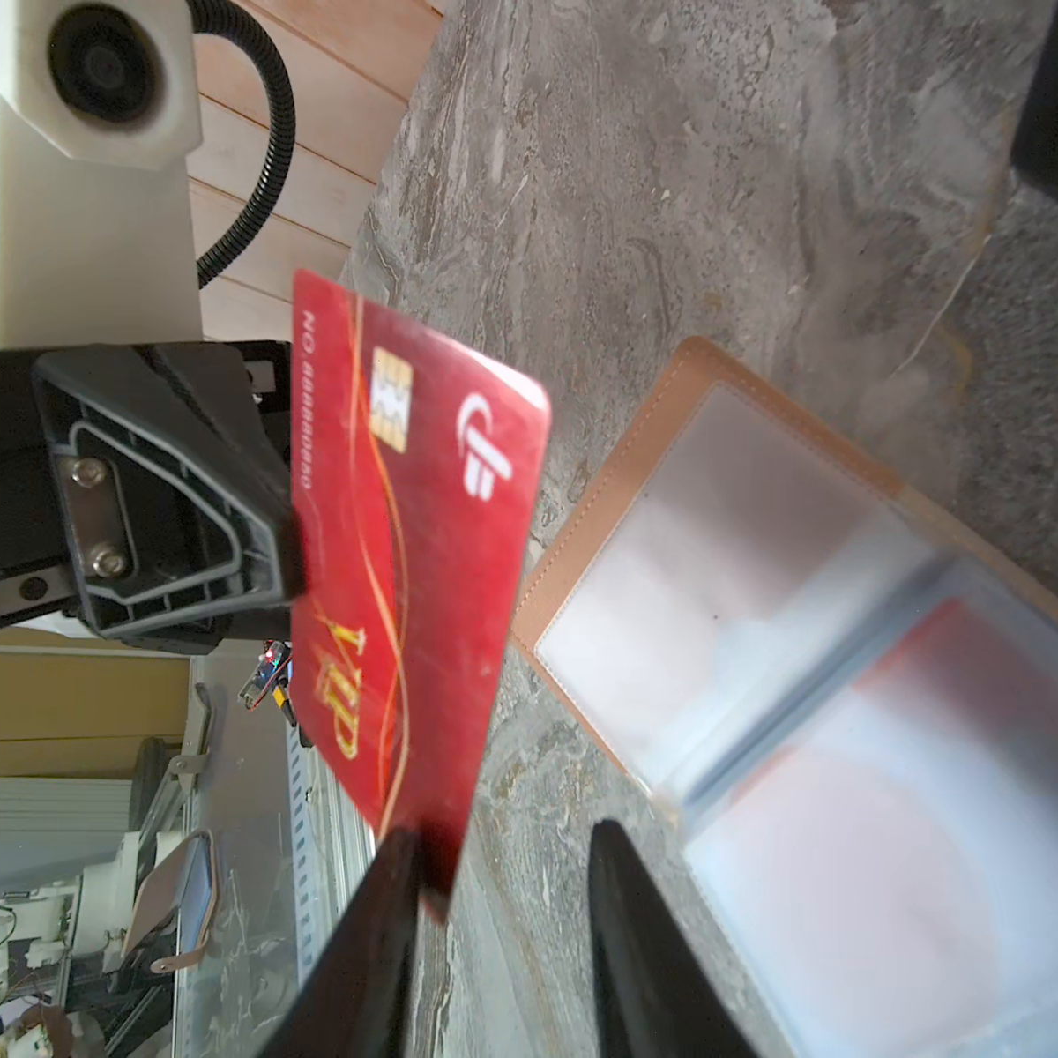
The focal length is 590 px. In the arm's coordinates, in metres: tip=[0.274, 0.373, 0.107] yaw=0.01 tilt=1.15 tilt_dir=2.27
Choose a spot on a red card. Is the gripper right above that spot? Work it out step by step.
Red card: pixel (414, 567)
Where the gripper would land: (774, 811)
Error right in the image: about 0.017 m (measured parallel to the ground, though from here the point appears left of the landing spot)
Error up in the image: about 0.038 m
Image right, in the arm's axes = (cos(yaw), sin(yaw)) = (cos(0.01), sin(0.01)) = (1.000, 0.010)
Image up, in the arm's axes = (-sin(yaw), cos(yaw)) = (-0.010, 1.000)
Move = error right * image right + error up * image up = 0.017 * (1.000, 0.010) + 0.038 * (-0.010, 1.000) = (0.017, 0.038) m
Target = tip + move = (0.274, 0.373) + (0.017, 0.038) = (0.291, 0.411) m
Length of the move = sqrt(0.017^2 + 0.038^2) = 0.042 m
Lined up (within 0.02 m)? 0.042 >= 0.02, so no
